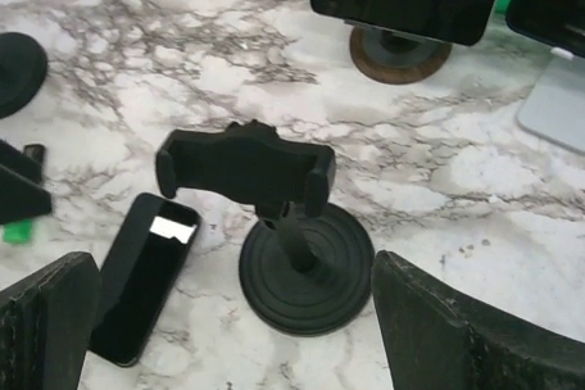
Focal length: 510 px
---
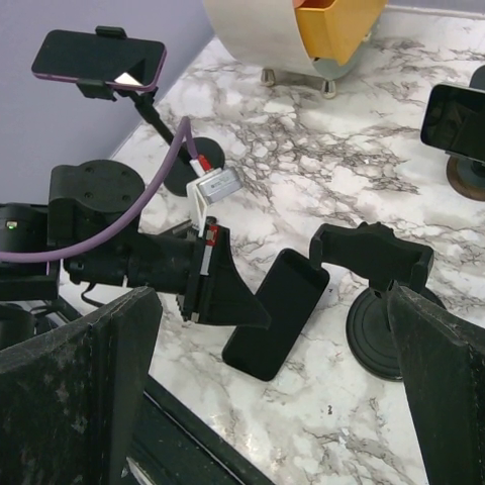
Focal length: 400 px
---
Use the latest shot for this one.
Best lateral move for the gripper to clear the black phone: right.
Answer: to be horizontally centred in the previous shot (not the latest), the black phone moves right.
